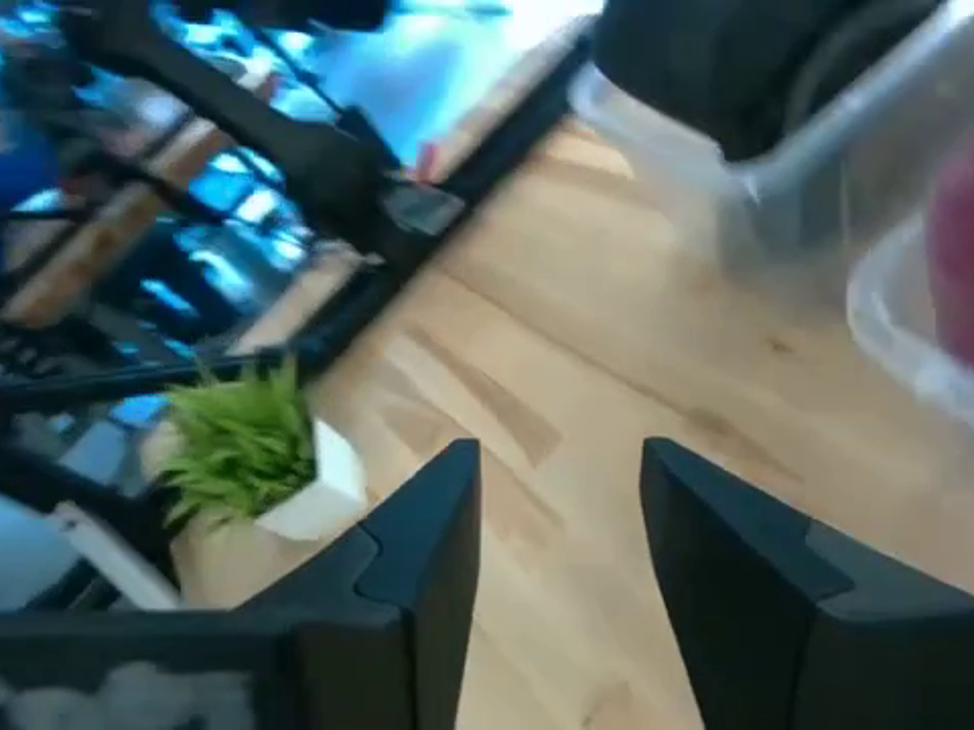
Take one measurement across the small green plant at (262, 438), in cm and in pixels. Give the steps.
Actual size ≈ 8.6 cm
Edge pixels: (182, 445), (311, 435)
Apparent size = √((311 − 182)² + (445 − 435)²) = 129 px
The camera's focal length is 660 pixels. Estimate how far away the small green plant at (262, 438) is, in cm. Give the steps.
Distance from the camera = focal length × actual size / apparent size = 660 × 8.6 / 129 = 44.0 cm
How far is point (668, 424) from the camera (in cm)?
43.7
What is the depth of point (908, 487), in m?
0.343
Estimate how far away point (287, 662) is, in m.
0.034
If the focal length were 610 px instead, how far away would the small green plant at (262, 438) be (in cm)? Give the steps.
Distance from the camera = focal length × actual size / apparent size = 610 × 8.6 / 129 = 40.7 cm
